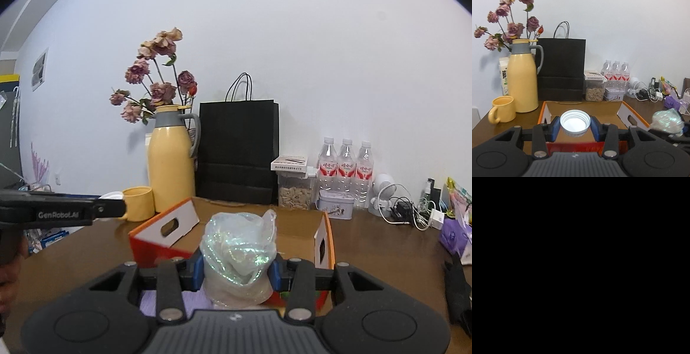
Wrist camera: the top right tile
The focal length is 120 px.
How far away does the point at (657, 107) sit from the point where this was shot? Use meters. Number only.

0.618

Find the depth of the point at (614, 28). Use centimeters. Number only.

66.4

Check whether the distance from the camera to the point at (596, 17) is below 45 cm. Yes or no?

No.

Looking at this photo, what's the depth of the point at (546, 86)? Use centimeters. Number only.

60.5

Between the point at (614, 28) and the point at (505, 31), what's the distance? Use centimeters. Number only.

67.9

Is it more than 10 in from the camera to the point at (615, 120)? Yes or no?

Yes.

